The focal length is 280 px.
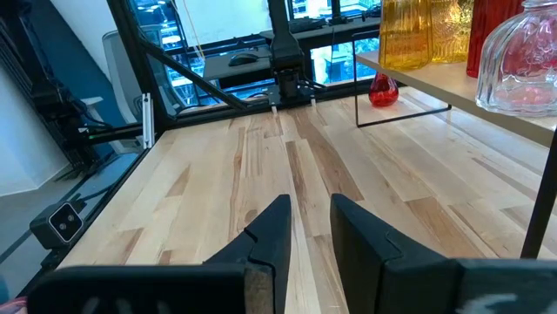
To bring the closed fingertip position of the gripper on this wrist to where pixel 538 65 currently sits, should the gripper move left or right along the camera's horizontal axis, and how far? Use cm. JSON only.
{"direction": "right", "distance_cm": 15.7}

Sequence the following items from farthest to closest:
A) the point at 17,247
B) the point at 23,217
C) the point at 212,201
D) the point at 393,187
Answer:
the point at 23,217
the point at 17,247
the point at 212,201
the point at 393,187

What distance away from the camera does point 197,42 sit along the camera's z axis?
3150 mm

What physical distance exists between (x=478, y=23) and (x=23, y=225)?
9.409 ft

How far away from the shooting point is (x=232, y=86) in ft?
3.639

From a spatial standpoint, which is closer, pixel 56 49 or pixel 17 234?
pixel 17 234

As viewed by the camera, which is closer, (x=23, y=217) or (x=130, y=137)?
(x=130, y=137)

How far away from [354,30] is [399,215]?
0.951 m

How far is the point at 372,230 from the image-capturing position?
0.074m

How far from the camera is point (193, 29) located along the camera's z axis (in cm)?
309.6

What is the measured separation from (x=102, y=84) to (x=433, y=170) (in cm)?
374.1

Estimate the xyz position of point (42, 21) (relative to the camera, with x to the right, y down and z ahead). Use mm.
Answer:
(-2278, -1283, 2640)

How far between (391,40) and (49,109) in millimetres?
839

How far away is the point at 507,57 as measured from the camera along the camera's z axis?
19.3 cm

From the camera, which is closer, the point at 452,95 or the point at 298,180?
the point at 452,95

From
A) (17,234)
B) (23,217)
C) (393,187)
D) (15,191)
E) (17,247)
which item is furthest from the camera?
(15,191)

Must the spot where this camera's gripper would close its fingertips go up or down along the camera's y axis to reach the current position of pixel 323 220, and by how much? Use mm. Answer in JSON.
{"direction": "down", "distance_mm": 60}

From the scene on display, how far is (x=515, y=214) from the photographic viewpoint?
312 millimetres

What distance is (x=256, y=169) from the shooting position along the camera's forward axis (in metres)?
0.501

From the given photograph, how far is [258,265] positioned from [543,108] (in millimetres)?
225

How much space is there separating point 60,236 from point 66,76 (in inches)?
126.60

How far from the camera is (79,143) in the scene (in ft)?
2.575

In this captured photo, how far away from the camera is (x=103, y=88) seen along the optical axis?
10.558 feet

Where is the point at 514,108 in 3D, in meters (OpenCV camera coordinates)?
(0.160, -0.034, 0.194)

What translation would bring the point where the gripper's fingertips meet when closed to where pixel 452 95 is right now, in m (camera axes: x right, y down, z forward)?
(0.145, -0.076, 0.151)

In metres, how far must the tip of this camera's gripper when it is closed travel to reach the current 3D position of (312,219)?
0.261

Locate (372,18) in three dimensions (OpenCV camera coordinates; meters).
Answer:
(0.363, -0.573, 1.162)
